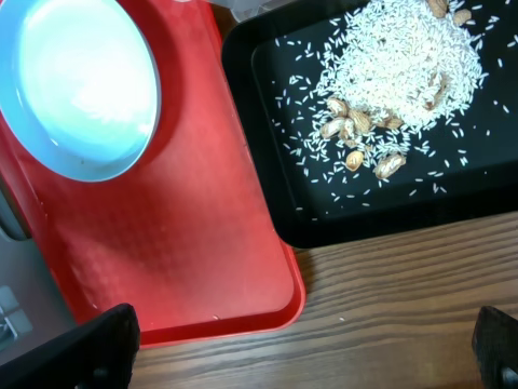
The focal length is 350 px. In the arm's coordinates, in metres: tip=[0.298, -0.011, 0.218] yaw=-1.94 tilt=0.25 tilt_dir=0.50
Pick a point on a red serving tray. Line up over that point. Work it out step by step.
Red serving tray: at (159, 241)
Where the gripper would land: (355, 167)
Error right in the picture ~ -0.208 m
Error up in the picture ~ -0.092 m
Picture right, in the arm's axes = (cos(yaw), sin(yaw)) = (cos(-1.94), sin(-1.94)) = (-0.361, -0.933)
Picture up, in the arm's axes = (-sin(yaw), cos(yaw)) = (0.933, -0.361)
Move = error right * picture right + error up * picture up = -0.208 * (-0.361, -0.933) + (-0.092) * (0.933, -0.361) = (-0.011, 0.227) m
New position = tip + move = (0.298, -0.011) + (-0.011, 0.227) = (0.287, 0.216) m
Length of the move = sqrt((-0.011)**2 + 0.227**2) = 0.227 m
Lined up to begin with (within 0.02 m)? 0.227 >= 0.02, so no
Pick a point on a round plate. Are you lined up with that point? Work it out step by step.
Round plate: at (75, 71)
Where the gripper would land: (355, 167)
Error right in the picture ~ -0.276 m
Error up in the picture ~ 0.083 m
Picture right, in the arm's axes = (cos(yaw), sin(yaw)) = (cos(-1.94), sin(-1.94)) = (-0.361, -0.933)
Picture up, in the arm's axes = (-sin(yaw), cos(yaw)) = (0.933, -0.361)
Move = error right * picture right + error up * picture up = -0.276 * (-0.361, -0.933) + 0.083 * (0.933, -0.361) = (0.177, 0.228) m
New position = tip + move = (0.298, -0.011) + (0.177, 0.228) = (0.475, 0.217) m
Length of the move = sqrt(0.177**2 + 0.228**2) = 0.289 m
Lined up (within 0.02 m)? 0.289 >= 0.02, so no
